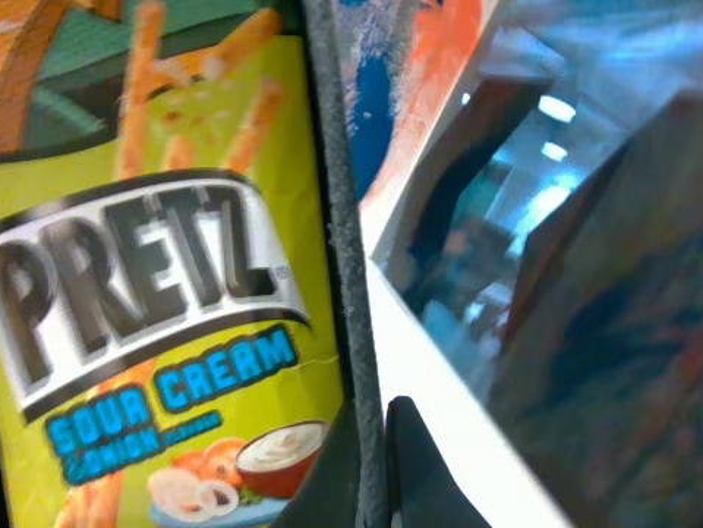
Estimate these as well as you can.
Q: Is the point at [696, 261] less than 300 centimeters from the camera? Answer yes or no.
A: yes
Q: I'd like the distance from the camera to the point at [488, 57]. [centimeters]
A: 92.4 centimeters
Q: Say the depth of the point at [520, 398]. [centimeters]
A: 130.5 centimeters
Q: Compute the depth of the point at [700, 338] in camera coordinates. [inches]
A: 51.4 inches
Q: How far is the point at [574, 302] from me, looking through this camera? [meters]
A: 1.214 meters
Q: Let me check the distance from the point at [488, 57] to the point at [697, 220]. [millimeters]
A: 724 millimeters
